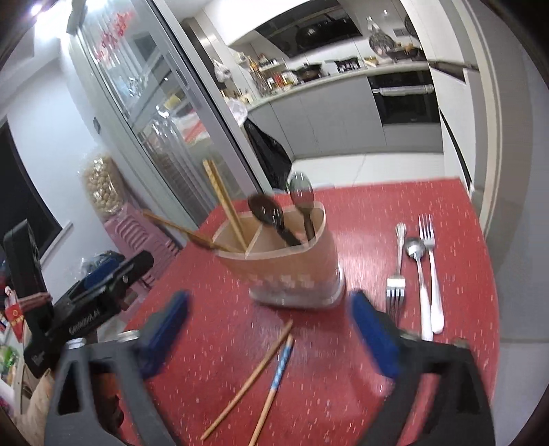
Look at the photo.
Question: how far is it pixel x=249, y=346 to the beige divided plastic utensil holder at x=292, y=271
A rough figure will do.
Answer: Approx. 0.14 m.

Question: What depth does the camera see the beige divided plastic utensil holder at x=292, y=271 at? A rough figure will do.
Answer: Approx. 0.23 m.

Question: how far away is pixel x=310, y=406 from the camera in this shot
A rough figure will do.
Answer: Approx. 0.18 m.

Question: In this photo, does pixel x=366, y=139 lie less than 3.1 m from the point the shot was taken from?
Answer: Yes.

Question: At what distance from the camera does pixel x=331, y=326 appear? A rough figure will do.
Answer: Approx. 0.25 m.

